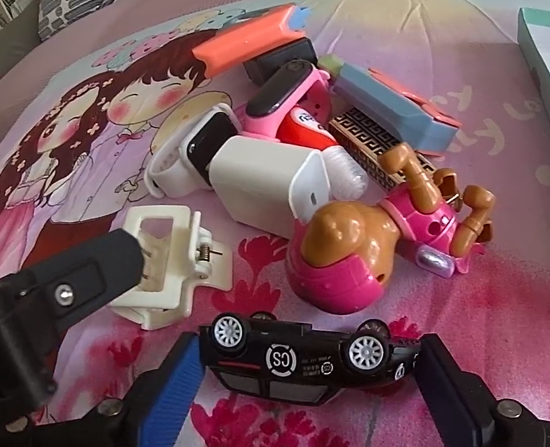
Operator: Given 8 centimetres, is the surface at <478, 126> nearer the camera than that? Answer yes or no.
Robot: No.
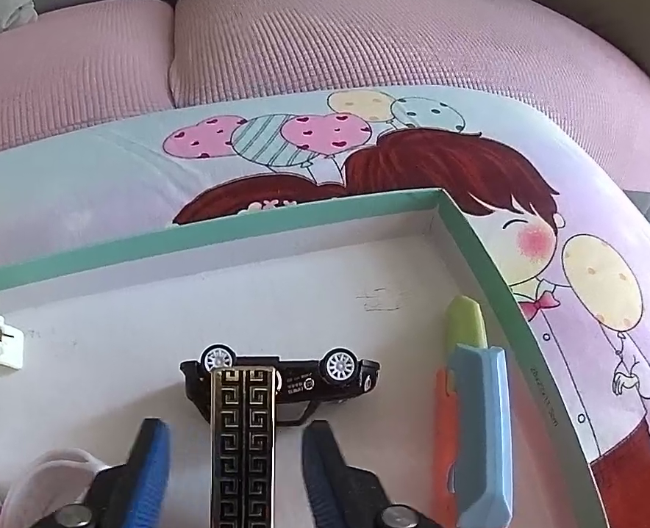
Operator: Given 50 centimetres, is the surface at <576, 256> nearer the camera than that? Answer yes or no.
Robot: Yes.
